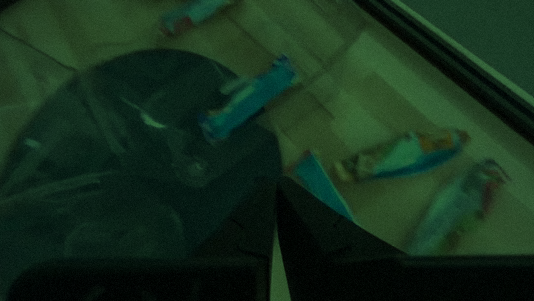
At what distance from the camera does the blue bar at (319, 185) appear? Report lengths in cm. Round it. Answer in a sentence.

The estimated depth of the blue bar at (319, 185) from the camera is 32 cm.

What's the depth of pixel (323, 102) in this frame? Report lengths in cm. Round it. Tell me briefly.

The z-distance from the camera to pixel (323, 102) is 38 cm.

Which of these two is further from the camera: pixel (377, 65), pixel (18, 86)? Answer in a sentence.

Of pixel (377, 65) and pixel (18, 86), the one with the larger depth is pixel (18, 86).

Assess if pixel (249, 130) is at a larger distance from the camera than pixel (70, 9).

no

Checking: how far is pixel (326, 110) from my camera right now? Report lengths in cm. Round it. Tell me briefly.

The depth at pixel (326, 110) is 37 cm.

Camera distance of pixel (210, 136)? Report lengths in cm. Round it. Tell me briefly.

Pixel (210, 136) is at a depth of 36 cm.

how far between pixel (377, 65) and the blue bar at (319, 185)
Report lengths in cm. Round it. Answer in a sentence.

distance from pixel (377, 65) to the blue bar at (319, 185) is roughly 17 cm

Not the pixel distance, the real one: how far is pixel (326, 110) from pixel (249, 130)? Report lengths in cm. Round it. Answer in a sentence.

Taking depth into account, pixel (326, 110) and pixel (249, 130) are 9 cm apart.

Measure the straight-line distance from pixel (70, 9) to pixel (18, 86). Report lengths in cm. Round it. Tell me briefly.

From pixel (70, 9) to pixel (18, 86) it is 15 cm.

